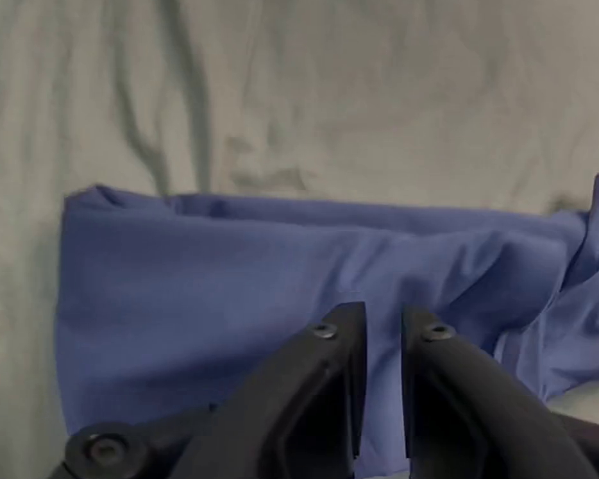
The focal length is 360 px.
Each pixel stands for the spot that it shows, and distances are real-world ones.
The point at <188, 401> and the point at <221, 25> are 18.8 cm apart.
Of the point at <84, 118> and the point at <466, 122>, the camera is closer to the point at <84, 118>.
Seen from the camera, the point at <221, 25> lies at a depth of 18.0 cm.
